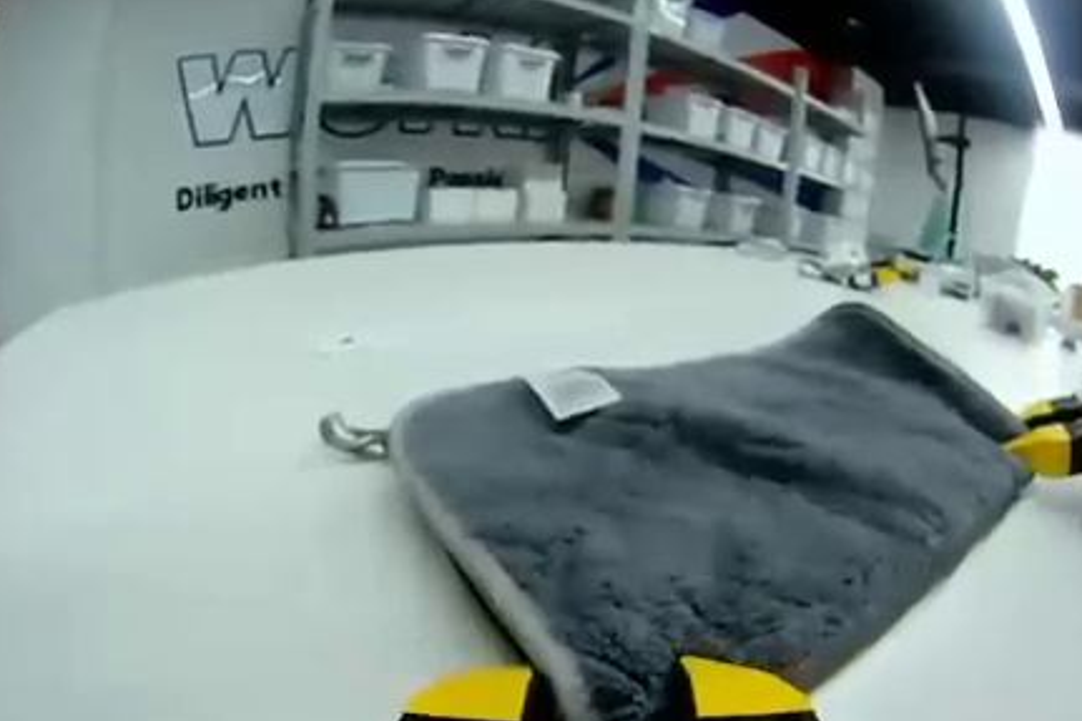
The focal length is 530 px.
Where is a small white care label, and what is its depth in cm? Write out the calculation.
Pixel: (571, 393)
Opposite edges: (539, 401), (604, 380)
Span in pixels = √((604 − 539)² + (401 − 380)²) = 68 px
True span ≈ 2.9 cm
Distance = focal length × true span / span in pixels = 530 × 2.9 / 68 = 22.6 cm
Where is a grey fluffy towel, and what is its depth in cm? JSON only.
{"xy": [766, 501], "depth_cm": 17.7}
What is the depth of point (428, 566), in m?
0.165
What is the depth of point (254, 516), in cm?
17.4
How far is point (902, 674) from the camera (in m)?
0.131
